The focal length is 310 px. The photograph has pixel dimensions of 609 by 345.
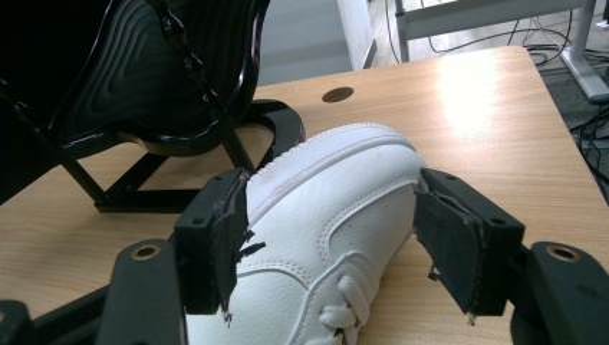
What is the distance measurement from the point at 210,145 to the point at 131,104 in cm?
13.1

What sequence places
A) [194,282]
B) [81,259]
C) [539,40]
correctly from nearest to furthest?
[194,282]
[81,259]
[539,40]

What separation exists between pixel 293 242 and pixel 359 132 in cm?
7.4

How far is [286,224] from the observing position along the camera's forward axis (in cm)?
14.6

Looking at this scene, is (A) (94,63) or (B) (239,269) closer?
(B) (239,269)

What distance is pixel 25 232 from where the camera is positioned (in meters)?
0.43

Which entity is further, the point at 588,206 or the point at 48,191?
the point at 48,191

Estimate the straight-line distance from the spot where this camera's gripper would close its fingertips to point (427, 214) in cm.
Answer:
3.5

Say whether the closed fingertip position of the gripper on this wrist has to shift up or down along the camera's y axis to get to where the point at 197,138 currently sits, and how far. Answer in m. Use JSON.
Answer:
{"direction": "up", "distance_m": 0.034}

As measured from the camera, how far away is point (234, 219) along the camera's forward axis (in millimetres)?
89

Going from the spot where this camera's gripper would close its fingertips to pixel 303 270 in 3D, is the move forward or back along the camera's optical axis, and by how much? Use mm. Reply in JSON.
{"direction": "forward", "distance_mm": 23}

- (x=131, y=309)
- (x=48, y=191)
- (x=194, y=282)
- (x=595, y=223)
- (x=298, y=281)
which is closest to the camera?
(x=131, y=309)

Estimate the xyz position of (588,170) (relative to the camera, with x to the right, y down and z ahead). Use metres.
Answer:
(0.220, -0.001, 0.240)

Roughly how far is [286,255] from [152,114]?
230 mm

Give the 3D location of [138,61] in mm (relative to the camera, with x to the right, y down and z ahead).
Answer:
(-193, -130, 363)

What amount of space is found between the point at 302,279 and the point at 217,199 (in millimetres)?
68

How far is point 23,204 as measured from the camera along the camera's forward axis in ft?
1.67

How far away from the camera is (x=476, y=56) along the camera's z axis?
435mm

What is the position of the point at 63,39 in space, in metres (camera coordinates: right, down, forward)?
(-0.307, -0.169, 0.396)

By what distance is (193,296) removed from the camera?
74mm

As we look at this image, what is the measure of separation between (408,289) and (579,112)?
1.49m

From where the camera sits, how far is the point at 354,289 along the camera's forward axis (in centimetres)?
14.2

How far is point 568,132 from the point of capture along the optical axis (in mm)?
276

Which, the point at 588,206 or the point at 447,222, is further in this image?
the point at 588,206

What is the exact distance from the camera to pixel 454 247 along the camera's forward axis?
3.08 inches

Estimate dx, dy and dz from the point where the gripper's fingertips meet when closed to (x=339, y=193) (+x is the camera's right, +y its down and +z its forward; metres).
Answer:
(0.009, 0.004, 0.040)

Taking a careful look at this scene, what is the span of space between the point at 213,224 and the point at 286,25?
6.090ft
